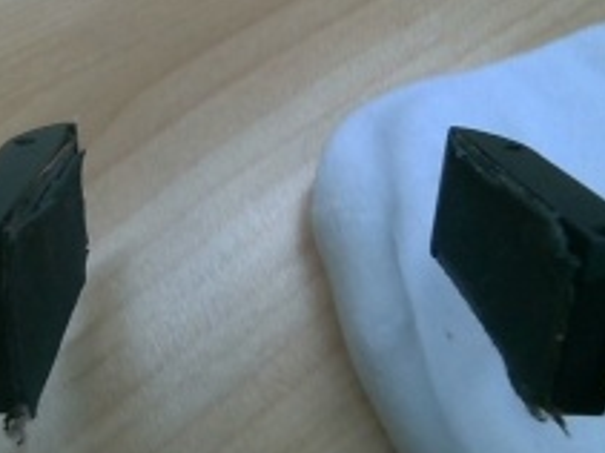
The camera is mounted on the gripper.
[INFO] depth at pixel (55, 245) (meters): 0.09
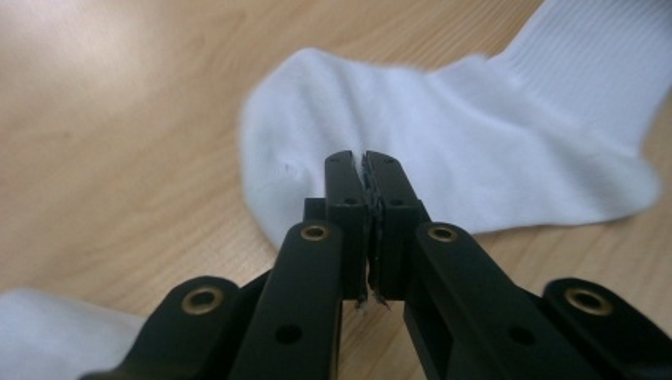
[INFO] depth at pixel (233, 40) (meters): 0.18
